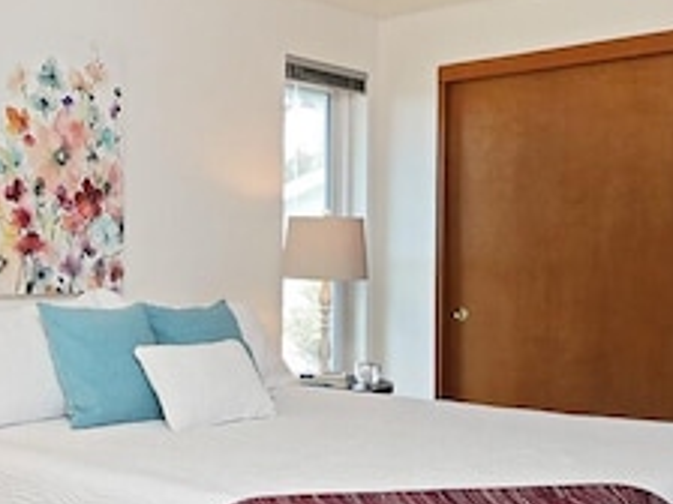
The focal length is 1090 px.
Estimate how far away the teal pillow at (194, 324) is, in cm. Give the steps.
Edges: (148, 324), (238, 321)
Real span ≈ 29.3 cm
Span in pixels = √((238 - 148)² + (324 - 321)²) = 90 px
Distance from the camera = focal length × real span / span in pixels = 1090 × 29.3 / 90 = 354.9 cm
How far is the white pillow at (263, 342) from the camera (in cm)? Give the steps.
Edges: (237, 299), (283, 384)
Real span ≈ 35.1 cm
Span in pixels = √((283 - 237)² + (384 - 299)²) = 97 px
Distance from the camera = focal length × real span / span in pixels = 1090 × 35.1 / 97 = 394.4 cm
